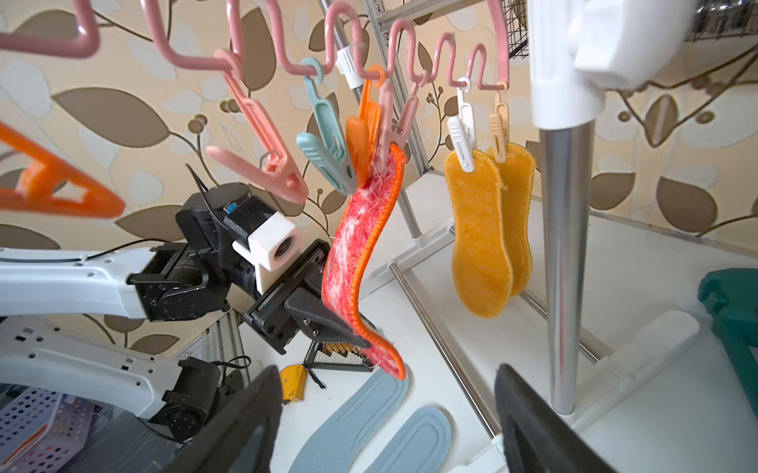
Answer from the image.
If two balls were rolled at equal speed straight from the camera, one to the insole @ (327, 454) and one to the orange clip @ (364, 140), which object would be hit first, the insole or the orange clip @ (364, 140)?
the orange clip
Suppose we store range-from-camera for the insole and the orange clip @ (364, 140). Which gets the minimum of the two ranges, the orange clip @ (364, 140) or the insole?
the orange clip
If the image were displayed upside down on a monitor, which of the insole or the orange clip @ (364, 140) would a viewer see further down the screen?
the orange clip
